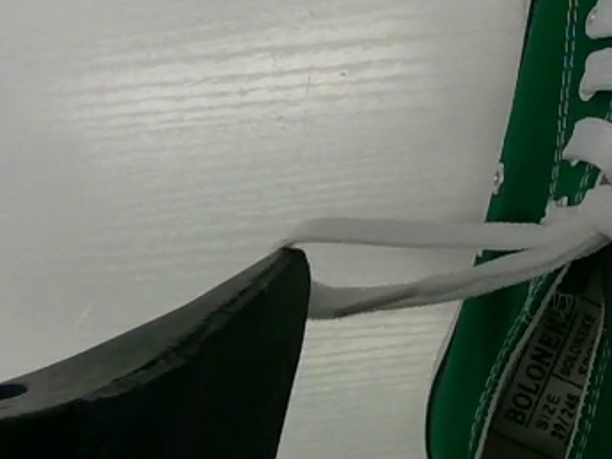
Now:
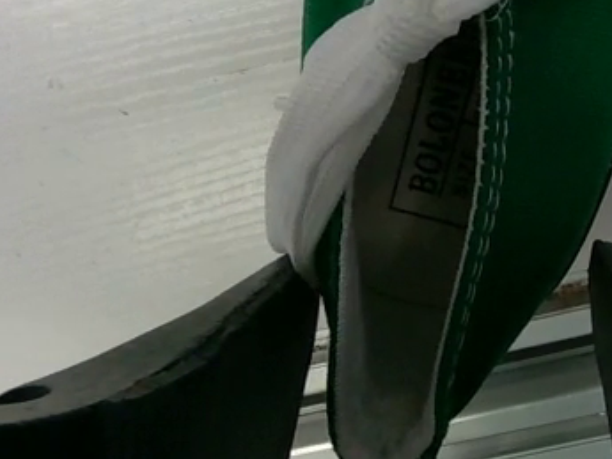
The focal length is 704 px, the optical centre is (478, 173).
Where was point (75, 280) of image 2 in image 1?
hidden
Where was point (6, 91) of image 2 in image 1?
hidden
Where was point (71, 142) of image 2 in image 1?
hidden
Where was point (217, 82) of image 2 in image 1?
[372, 317]
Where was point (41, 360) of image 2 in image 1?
out of view
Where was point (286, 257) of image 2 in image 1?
on the gripper
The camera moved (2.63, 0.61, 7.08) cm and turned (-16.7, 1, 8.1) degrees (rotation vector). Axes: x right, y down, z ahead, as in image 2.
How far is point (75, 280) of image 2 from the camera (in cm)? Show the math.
In image 1: hidden, so can't triangulate
Depth by eye: about 19.4 cm
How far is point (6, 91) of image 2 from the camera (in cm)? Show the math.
In image 1: hidden, so can't triangulate
Depth by eye: about 17.5 cm
